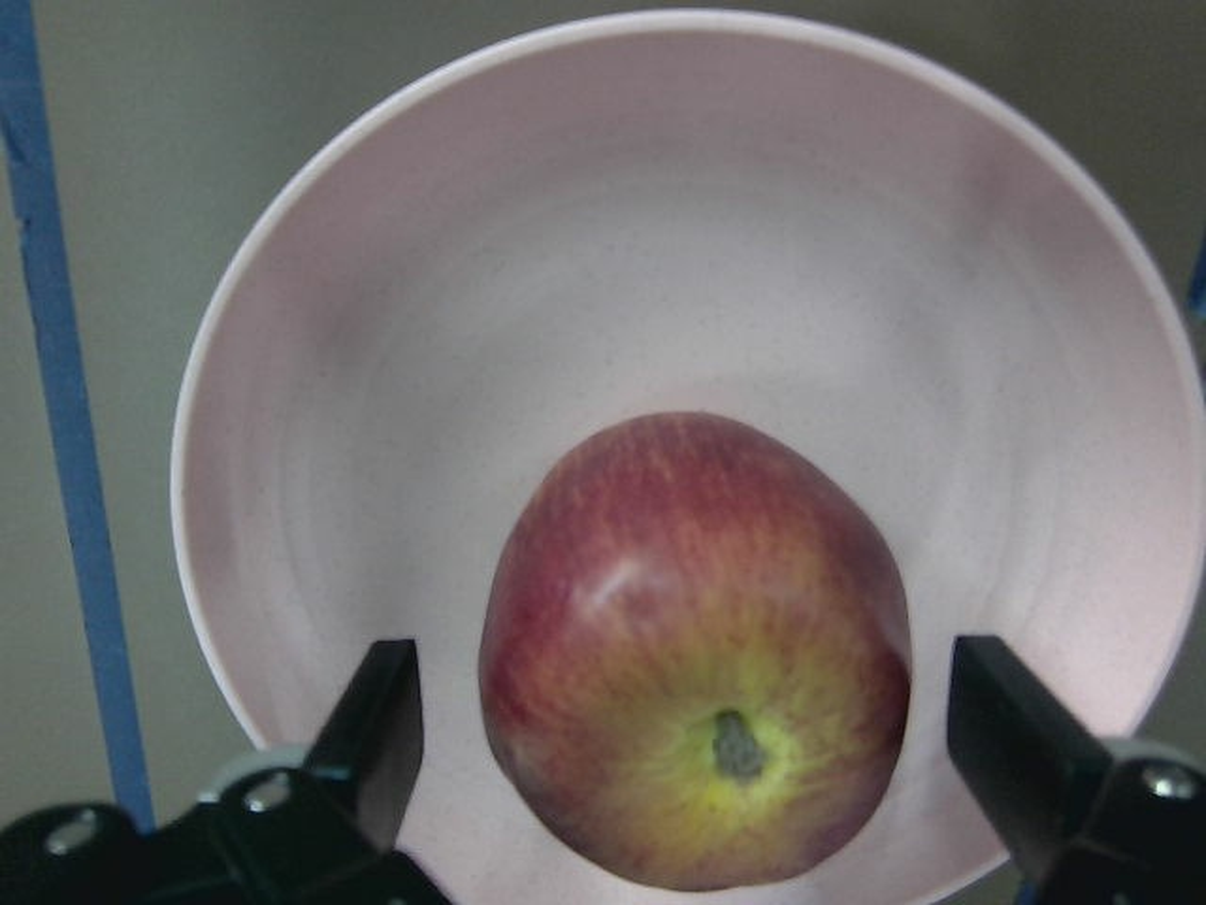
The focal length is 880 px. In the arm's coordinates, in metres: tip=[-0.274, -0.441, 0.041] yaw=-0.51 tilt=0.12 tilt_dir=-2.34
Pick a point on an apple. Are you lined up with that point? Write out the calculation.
Apple: at (692, 664)
Where the gripper would land: (681, 663)
Gap right in the image ≈ 0.001 m
Gap up in the image ≈ 0.020 m
Image right, in the arm's axes = (cos(yaw), sin(yaw)) = (cos(-0.51), sin(-0.51)) = (0.873, -0.488)
Image up, in the arm's axes = (-sin(yaw), cos(yaw)) = (0.488, 0.873)
Move = gap right · image right + gap up · image up = 0.001 · (0.873, -0.488) + 0.020 · (0.488, 0.873) = (0.011, 0.017) m
Target = tip + move = (-0.274, -0.441) + (0.011, 0.017) = (-0.263, -0.424) m
Distance to move = √(0.011² + 0.017²) = 0.02025 m
Lined up (within 0.02 m)? 0.02025 ≥ 0.02, so no
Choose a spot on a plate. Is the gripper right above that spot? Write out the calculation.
Plate: at (767, 221)
Where the gripper would land: (681, 663)
Gap right in the image ≈ 0.017 m
Gap up in the image ≈ 0.075 m
Image right, in the arm's axes = (cos(yaw), sin(yaw)) = (cos(-0.51), sin(-0.51)) = (0.873, -0.488)
Image up, in the arm's axes = (-sin(yaw), cos(yaw)) = (0.488, 0.873)
Move = gap right · image right + gap up · image up = 0.017 · (0.873, -0.488) + 0.075 · (0.488, 0.873) = (0.051, 0.057) m
Target = tip + move = (-0.274, -0.441) + (0.051, 0.057) = (-0.223, -0.384) m
Distance to move = √(0.051² + 0.057²) = 0.076 m
Lined up (within 0.02 m)? 0.076 ≥ 0.02, so no
